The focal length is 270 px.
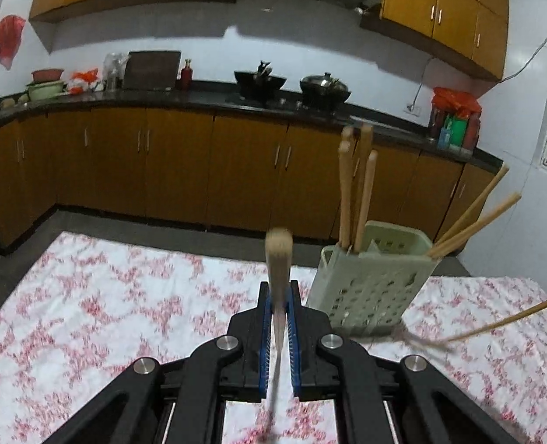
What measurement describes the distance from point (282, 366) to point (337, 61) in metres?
1.928

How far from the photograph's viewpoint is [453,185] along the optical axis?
1494 millimetres

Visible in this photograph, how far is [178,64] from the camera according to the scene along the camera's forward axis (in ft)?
5.112

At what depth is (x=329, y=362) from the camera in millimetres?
72

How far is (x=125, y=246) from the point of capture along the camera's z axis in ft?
1.330

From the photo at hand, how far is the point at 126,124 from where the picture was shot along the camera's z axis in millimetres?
1247

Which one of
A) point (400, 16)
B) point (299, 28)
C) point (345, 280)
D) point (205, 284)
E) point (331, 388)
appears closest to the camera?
point (331, 388)

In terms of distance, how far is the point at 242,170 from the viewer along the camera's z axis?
1.422m

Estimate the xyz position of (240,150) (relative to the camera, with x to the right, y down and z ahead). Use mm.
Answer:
(-175, -374, 1365)

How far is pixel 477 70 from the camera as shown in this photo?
1379 mm

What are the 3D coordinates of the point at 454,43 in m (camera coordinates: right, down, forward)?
(1.207, -1.208, 1.201)

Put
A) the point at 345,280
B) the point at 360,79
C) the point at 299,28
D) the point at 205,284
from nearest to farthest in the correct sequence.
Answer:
1. the point at 345,280
2. the point at 205,284
3. the point at 299,28
4. the point at 360,79

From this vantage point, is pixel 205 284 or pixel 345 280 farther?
pixel 205 284

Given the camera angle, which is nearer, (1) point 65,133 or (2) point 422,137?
(1) point 65,133

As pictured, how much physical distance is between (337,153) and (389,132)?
0.403 metres

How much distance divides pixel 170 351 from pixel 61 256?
0.857 feet

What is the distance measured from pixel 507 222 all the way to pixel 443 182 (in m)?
0.598

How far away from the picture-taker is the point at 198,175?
142.6cm

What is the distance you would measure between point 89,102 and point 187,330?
1.515m

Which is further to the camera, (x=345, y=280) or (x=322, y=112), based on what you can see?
(x=322, y=112)

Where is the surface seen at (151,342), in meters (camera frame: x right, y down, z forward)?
(-0.143, 0.140, 0.270)

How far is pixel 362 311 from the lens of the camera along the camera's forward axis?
304 millimetres

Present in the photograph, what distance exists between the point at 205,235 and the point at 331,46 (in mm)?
1542
